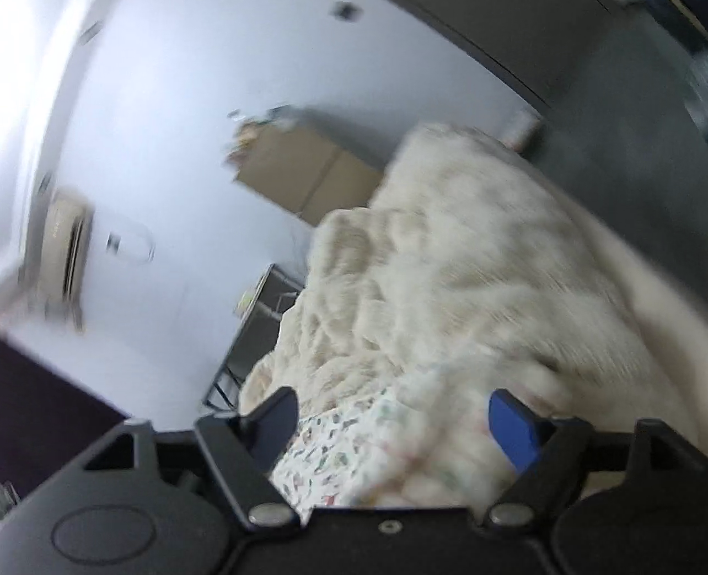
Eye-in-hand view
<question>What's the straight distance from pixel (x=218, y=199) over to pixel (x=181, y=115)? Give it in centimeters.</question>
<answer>52.8 cm</answer>
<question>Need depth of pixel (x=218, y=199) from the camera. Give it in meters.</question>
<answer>2.207 m</answer>
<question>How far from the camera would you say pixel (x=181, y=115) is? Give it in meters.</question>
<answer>1.973 m</answer>
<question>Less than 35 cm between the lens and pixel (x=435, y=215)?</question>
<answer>nope</answer>
